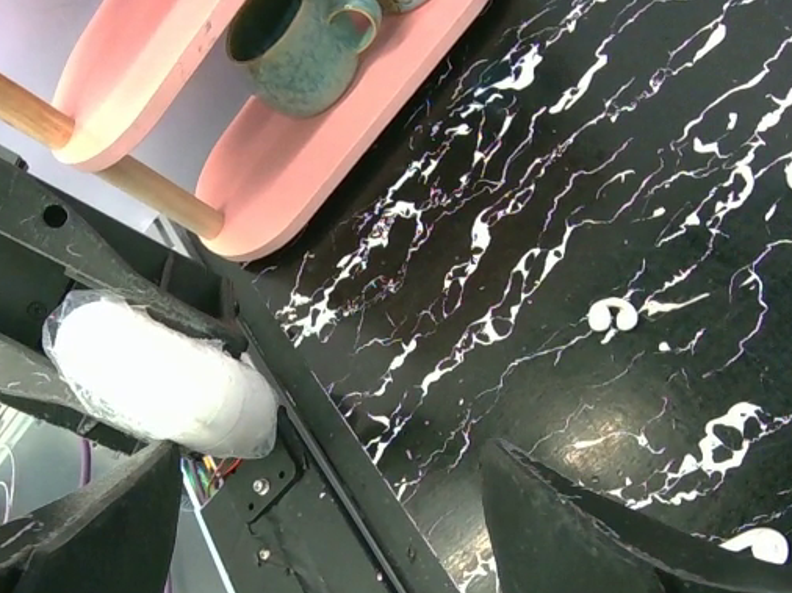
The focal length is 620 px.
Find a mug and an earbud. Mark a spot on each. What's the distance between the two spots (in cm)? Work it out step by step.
Mug: pixel (298, 41), depth ≈ 49.1 cm
Earbud: pixel (600, 315), depth ≈ 39.0 cm
Difference in the image plane ≈ 30.4 cm
Depth difference = 49.1 - 39.0 = 10.1 cm
Distance = √(difference in the image plane² + depth difference²) = √(30.4² + 10.1²) = 32.0 cm
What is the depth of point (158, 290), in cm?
17.8
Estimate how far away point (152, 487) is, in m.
0.125
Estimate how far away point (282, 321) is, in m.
0.565
